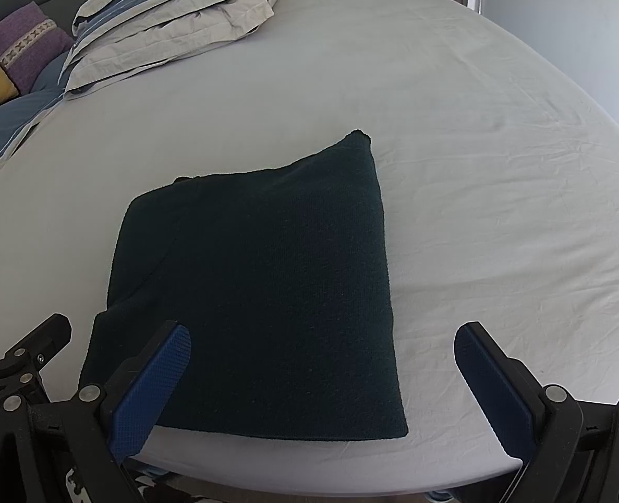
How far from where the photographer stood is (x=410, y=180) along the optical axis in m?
0.342

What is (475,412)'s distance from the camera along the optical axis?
0.205 m

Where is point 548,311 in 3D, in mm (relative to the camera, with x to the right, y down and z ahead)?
(205, 54, 221)

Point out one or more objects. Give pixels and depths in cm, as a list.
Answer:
- bed [487,133]: 38.9 cm
- garment [258,295]: 25.4 cm

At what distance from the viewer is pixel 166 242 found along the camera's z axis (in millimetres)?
298

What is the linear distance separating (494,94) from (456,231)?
13.15 inches

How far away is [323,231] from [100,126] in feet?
1.803

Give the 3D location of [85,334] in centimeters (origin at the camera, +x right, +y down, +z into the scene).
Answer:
(-22.4, 8.4, 25.9)

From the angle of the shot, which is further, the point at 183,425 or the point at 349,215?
the point at 349,215

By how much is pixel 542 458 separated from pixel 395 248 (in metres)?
0.258

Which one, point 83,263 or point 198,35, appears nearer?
point 83,263

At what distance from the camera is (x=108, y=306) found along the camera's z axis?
0.847ft

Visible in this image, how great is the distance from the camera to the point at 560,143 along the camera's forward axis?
36.1 centimetres

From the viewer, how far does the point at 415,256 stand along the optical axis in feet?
0.947

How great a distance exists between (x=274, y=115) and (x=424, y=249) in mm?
297

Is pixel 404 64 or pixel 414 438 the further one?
pixel 404 64

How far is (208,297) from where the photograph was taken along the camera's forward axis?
0.257 metres

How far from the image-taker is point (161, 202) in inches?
13.14
